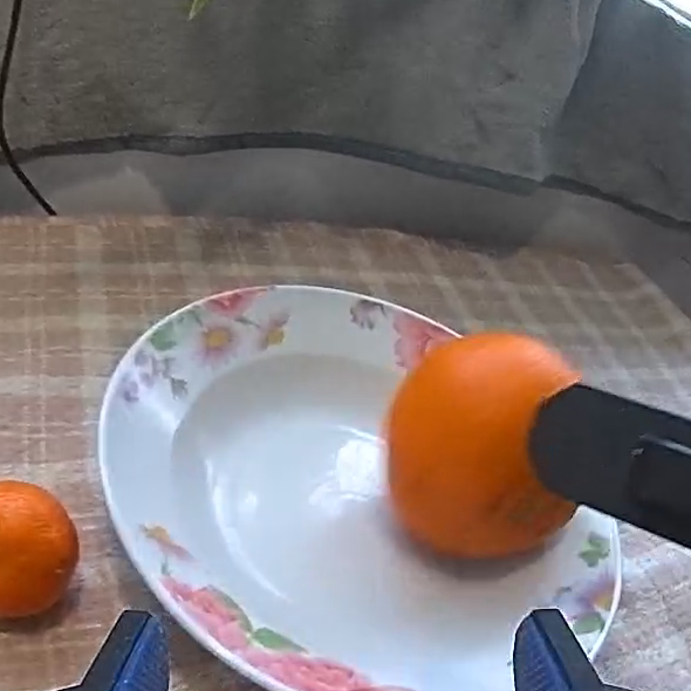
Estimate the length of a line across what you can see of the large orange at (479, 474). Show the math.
Physical span ≈ 6.8 cm
Opposite edges: (477, 558), (483, 333)
Span in pixels = √((483 − 477)² + (558 − 333)²) = 225 px
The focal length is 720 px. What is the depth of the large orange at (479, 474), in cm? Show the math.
Distance = focal length × physical span / span in pixels = 720 × 6.8 / 225 = 21.8 cm
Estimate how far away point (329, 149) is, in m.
0.381
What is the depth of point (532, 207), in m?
0.471
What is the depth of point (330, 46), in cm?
33.2
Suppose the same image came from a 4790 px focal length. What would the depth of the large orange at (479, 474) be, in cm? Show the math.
Distance = focal length × physical span / span in pixels = 4790 × 6.8 / 225 = 144.8 cm
